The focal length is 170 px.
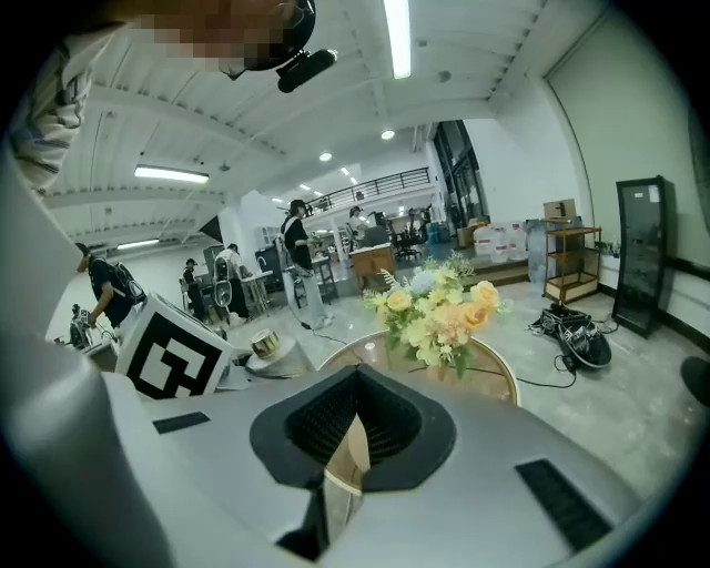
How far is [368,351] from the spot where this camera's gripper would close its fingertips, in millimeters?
639

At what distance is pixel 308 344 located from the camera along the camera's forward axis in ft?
5.375

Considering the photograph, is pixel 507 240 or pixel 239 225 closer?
pixel 507 240

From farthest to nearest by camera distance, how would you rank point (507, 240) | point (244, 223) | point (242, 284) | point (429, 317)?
point (244, 223)
point (242, 284)
point (507, 240)
point (429, 317)

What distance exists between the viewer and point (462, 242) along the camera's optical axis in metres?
3.584

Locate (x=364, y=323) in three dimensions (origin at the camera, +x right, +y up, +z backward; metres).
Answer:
(0.086, -0.432, -1.829)

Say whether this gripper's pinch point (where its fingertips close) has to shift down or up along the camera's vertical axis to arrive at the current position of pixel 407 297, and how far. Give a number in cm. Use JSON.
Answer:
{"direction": "up", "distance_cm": 3.2}

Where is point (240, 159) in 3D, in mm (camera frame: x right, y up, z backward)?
(-1946, 2098, -2082)

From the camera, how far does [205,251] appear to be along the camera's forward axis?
388.4cm

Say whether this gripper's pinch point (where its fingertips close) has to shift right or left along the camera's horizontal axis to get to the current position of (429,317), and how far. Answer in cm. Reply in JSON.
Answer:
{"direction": "right", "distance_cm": 11.9}

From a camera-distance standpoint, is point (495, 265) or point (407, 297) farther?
point (495, 265)

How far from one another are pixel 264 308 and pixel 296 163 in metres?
2.842

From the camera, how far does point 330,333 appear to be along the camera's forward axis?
1780mm

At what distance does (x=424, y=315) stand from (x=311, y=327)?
6.361ft

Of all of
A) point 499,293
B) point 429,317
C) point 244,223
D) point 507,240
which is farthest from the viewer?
point 244,223

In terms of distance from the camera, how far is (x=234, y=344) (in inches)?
77.62

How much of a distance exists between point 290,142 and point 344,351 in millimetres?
3199

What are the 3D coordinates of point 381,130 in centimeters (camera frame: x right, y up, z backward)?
(39.2, 247.6, -212.0)

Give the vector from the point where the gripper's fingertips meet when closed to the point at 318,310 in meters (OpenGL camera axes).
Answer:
(-0.478, -0.277, -2.010)

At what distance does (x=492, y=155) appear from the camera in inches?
85.71

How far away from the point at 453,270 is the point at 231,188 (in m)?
4.320

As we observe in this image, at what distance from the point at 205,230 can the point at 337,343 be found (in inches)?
214.41

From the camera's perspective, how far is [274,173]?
2677 mm

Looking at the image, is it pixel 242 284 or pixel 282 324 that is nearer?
pixel 282 324

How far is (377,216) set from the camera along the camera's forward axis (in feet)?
11.342

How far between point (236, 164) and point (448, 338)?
3.667 m

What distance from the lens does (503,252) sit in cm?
199.2
